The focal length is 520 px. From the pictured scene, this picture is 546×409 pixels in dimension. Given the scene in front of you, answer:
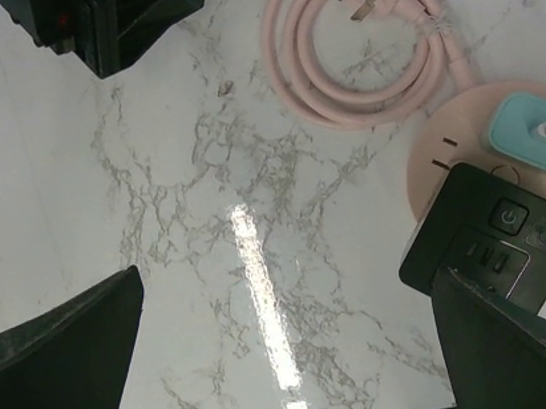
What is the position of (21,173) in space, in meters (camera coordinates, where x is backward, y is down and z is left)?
(-0.385, -0.023, 0.184)

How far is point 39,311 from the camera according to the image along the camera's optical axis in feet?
1.280

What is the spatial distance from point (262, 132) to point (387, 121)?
3.10 inches

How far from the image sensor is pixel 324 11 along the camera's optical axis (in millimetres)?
314

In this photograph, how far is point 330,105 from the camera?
0.315 meters

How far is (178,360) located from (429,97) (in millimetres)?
239

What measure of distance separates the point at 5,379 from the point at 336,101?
26.4cm

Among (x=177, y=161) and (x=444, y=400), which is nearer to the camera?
(x=444, y=400)

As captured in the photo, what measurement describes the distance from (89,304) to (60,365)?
1.8 centimetres

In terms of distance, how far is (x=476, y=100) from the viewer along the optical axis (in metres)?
0.266

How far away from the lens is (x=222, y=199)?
1.120 ft

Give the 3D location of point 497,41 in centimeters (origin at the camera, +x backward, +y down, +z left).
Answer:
(-28.7, -9.1, -12.6)

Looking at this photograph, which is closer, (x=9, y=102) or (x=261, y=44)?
(x=261, y=44)

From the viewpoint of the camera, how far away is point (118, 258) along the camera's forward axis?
1.204 feet

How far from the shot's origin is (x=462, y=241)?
216 millimetres

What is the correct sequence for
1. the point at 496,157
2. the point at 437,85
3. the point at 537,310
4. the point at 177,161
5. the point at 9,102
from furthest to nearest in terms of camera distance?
1. the point at 9,102
2. the point at 177,161
3. the point at 437,85
4. the point at 496,157
5. the point at 537,310

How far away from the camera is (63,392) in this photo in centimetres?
10.0

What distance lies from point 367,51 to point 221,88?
9.5cm

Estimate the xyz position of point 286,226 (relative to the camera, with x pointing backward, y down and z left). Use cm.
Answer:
(-33.0, 1.4, -0.9)

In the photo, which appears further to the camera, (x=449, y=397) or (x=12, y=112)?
(x=12, y=112)

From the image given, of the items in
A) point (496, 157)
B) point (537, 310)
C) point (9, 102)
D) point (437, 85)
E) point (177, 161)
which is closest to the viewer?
point (537, 310)

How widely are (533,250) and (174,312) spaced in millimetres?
236

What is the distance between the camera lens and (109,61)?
0.266 meters
